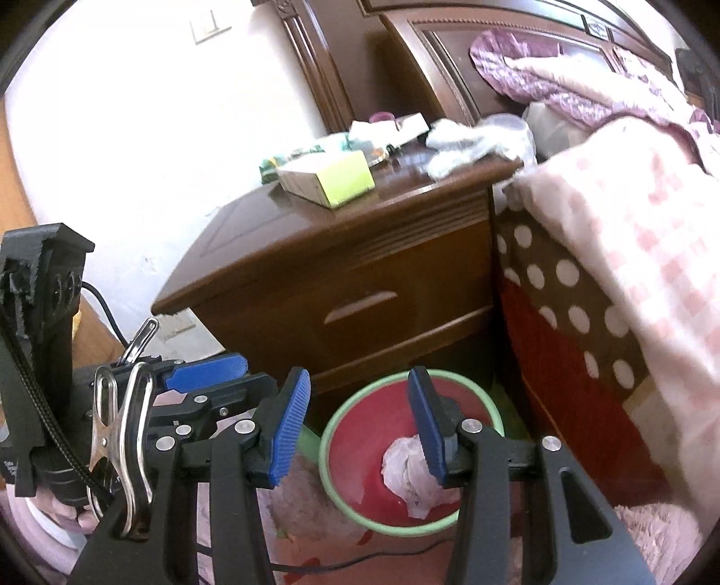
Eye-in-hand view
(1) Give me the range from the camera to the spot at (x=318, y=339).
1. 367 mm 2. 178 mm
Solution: 1
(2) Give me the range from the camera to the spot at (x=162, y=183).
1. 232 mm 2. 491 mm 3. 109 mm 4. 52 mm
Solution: 2
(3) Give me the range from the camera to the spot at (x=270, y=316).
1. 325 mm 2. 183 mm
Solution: 1
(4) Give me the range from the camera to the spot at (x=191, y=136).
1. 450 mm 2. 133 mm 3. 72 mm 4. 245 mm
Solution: 1
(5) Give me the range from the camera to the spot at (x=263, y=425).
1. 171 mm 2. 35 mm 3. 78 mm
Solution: 3
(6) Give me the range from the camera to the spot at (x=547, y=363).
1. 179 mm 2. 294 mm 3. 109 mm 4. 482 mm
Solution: 2
